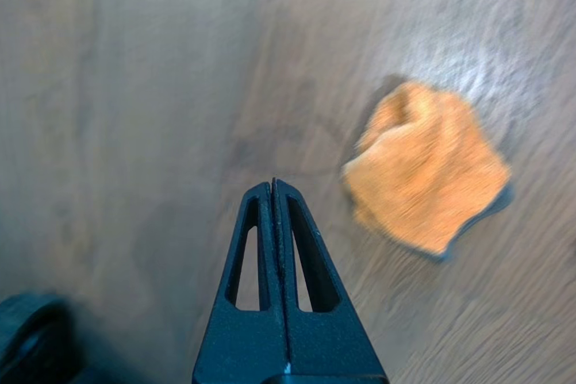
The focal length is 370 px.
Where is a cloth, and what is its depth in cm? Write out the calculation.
Location: (423, 167)
Opposite edges: (357, 223), (479, 122)
Size in pixels = sqrt((479 - 357)**2 + (223 - 122)**2) = 158 px
Actual size ~ 13.1 cm
Distance from the camera = focal length * actual size / size in pixels = 370 * 13.1 / 158 = 30.7 cm
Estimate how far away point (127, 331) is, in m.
0.512
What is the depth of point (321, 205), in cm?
37.2
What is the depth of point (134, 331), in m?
0.507
